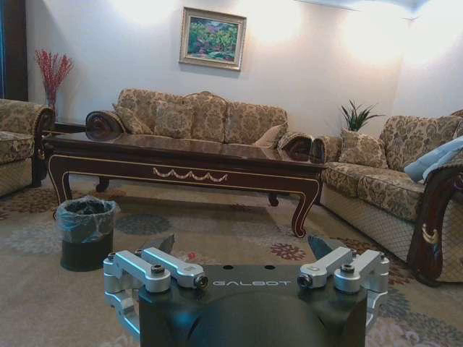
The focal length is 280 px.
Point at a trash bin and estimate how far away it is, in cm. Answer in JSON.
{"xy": [84, 218], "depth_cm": 118.4}
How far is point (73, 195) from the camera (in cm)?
222.4
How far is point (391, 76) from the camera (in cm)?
384.8
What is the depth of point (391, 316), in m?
1.166
